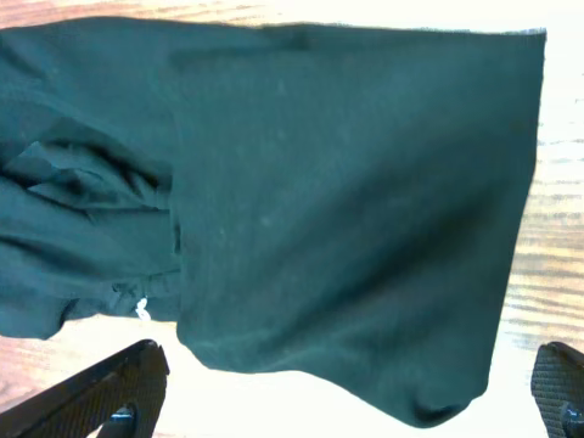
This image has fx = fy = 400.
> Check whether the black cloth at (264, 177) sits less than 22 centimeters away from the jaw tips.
yep
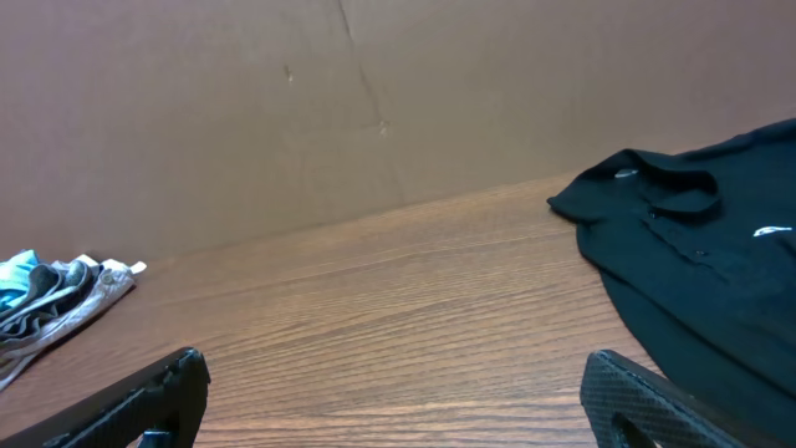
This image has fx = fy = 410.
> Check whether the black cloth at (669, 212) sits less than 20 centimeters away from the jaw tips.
nope
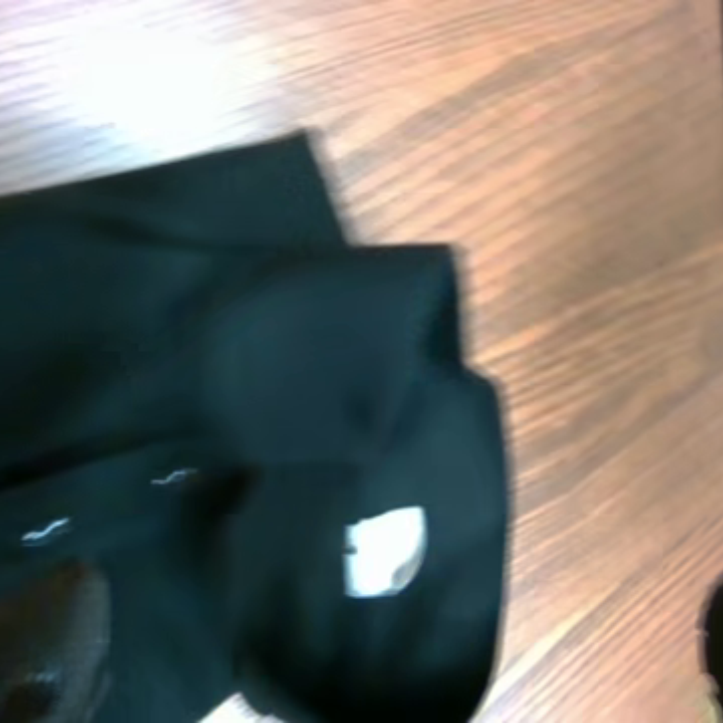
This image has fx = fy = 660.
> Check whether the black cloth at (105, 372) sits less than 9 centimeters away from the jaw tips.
nope
